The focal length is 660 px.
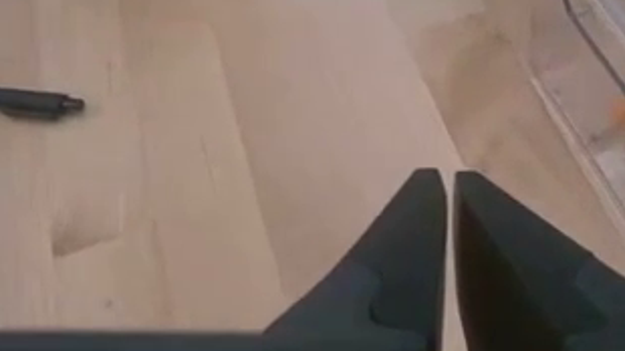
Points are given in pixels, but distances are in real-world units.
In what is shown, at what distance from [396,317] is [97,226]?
0.26 metres

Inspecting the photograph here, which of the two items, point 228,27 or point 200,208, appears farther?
point 228,27

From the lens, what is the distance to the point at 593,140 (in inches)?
11.05

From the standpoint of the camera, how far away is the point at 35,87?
0.35m

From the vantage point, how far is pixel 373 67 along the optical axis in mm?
317

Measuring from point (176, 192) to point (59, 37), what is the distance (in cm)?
12.3

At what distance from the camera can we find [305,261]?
0.28 m

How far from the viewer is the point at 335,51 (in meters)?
0.33

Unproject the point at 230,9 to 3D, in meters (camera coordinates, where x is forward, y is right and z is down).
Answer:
(0.349, -0.043, -0.089)

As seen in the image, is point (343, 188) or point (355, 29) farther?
point (355, 29)

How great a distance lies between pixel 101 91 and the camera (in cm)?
33.8

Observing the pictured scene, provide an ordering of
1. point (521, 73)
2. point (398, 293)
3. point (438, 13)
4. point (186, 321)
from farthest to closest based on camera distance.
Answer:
point (438, 13), point (521, 73), point (186, 321), point (398, 293)

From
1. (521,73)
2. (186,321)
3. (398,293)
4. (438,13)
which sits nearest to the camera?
(398,293)

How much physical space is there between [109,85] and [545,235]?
0.29 metres

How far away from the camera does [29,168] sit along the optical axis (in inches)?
12.79

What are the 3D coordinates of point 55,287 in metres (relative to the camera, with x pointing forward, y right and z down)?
(0.296, -0.108, 0.046)

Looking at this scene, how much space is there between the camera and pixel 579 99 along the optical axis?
0.29 metres

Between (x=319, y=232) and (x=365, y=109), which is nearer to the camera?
(x=319, y=232)

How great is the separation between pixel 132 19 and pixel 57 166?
89mm

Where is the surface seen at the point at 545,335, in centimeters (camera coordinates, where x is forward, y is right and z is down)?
(6.4, 2.3, 1.6)

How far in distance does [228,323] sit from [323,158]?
8.1 centimetres

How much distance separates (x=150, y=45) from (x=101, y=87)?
0.106 ft

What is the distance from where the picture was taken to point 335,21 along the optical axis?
333 millimetres
